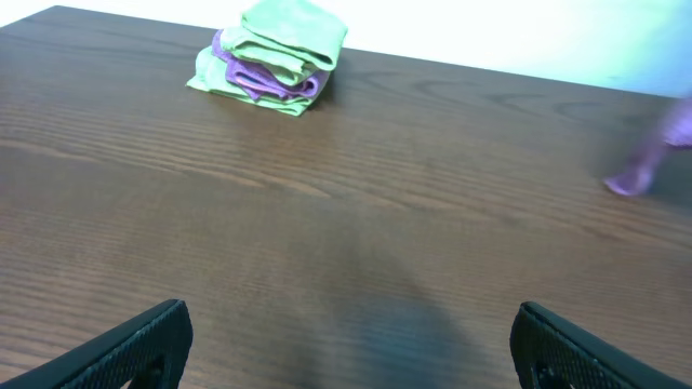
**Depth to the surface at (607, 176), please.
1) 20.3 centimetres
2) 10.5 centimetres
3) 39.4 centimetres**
3

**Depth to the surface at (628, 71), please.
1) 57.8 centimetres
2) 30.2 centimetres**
1

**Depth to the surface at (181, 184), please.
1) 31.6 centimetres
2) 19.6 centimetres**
1

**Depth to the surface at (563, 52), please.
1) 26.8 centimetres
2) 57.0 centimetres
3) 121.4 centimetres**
2

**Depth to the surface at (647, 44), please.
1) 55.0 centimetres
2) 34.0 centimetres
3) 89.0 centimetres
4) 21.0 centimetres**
1

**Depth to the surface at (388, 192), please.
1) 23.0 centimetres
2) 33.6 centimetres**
2

